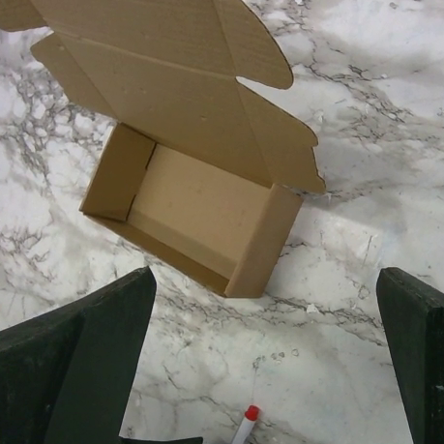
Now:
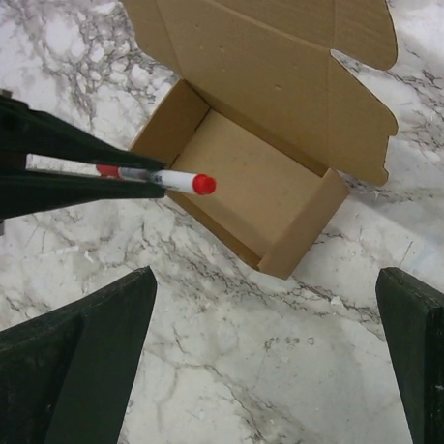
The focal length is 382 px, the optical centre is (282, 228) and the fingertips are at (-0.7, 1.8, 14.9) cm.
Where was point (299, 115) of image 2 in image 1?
[230, 140]
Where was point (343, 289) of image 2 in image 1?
[316, 296]
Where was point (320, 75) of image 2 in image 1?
[235, 102]
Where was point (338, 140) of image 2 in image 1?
[271, 157]
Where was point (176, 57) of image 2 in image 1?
[107, 103]
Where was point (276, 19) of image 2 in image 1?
[179, 57]
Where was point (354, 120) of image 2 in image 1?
[278, 138]
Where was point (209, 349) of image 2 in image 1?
[201, 380]
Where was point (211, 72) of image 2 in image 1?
[142, 112]
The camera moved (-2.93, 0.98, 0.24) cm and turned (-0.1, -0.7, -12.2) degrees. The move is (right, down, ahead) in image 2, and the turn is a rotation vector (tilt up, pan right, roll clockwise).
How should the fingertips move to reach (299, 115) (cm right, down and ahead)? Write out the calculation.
Same point in image 1: (230, 140)
Lens distortion: small
With the camera's turn undone = (230, 140) rotated by (0.1, 0.7, 12.2) degrees = (254, 131)
Parallax in x = 254 - 299 = -45 px
Pixels from centre = 254 - 282 = -28 px
Depth = (focal length * move right - pixels from centre * move ahead) / parallax = (382 * (-2.93) - (-28) * 0.24) / (-45) = (-1119.26 - (-6.72)) / (-45) = -1112.54 / (-45) = 24.7 cm
Right of the camera = (x - centre x) * depth / focal length = (299 - 282) * 24.7 / 382 = 1.1 cm
Down from the camera = (y - centre y) * depth / focal length = (115 - 228) * 24.7 / 382 = -7.3 cm
From the fingertips = (right, down, depth) - fingertips = (1.1, -7.3, 24.7) - (-0.7, 1.8, 14.9) = (1.8, -9.1, 9.8) cm
Would the fingertips close on that exact spot? no
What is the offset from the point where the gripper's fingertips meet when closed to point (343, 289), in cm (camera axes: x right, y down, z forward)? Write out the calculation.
Same point in image 1: (316, 296)
Lens distortion: small
With the camera's turn undone = (316, 296) rotated by (0.1, 0.7, 12.2) degrees = (306, 302)
Parallax in x = 306 - 343 = -37 px
Pixels from centre = 306 - 282 = 24 px
Depth = (focal length * move right - pixels from centre * move ahead) / parallax = (382 * (-2.93) - 24 * 0.24) / (-37) = (-1119.26 - 5.76) / (-37) = -1125.02 / (-37) = 30.4 cm
Right of the camera = (x - centre x) * depth / focal length = (343 - 282) * 30.4 / 382 = 4.9 cm
Down from the camera = (y - centre y) * depth / focal length = (289 - 228) * 30.4 / 382 = 4.9 cm
From the fingertips = (right, down, depth) - fingertips = (4.9, 4.9, 30.4) - (-0.7, 1.8, 14.9) = (5.6, 3.1, 15.5) cm
Would the fingertips close on that exact spot? no
